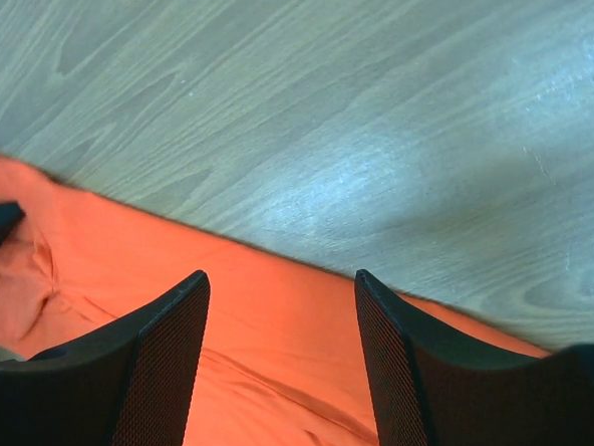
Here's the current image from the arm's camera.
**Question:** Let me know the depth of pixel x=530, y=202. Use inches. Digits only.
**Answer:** 7.3

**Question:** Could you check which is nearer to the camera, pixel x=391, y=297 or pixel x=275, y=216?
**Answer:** pixel x=391, y=297

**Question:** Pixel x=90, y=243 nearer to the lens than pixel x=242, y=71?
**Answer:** no

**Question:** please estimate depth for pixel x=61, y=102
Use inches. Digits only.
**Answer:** 13.6

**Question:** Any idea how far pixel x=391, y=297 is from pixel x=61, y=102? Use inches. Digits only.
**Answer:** 13.9

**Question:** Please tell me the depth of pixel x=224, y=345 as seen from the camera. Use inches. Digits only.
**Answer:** 11.5

